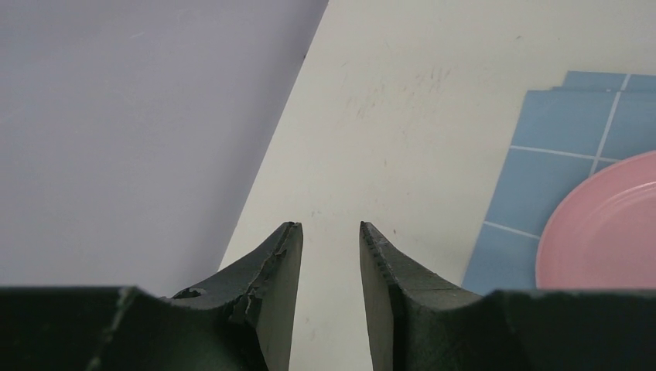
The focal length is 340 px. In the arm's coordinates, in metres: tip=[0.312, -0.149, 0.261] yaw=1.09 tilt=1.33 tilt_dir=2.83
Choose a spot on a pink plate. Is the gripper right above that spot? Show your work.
Pink plate: at (597, 241)
Where the gripper would land: (468, 286)
Gap right in the image ≈ 0.111 m
Gap up in the image ≈ 0.027 m
Image right, in the arm's axes = (cos(yaw), sin(yaw)) = (cos(1.09), sin(1.09)) = (0.462, 0.887)
Image up, in the arm's axes = (-sin(yaw), cos(yaw)) = (-0.887, 0.462)
Move = gap right × image right + gap up × image up = 0.111 × (0.462, 0.887) + 0.027 × (-0.887, 0.462) = (0.027, 0.111) m
Goal = tip + move = (0.312, -0.149) + (0.027, 0.111) = (0.339, -0.038) m
Length of the move = √(0.027² + 0.111²) = 0.114 m
Lined up (within 0.02 m)? 0.114 ≥ 0.02, so no
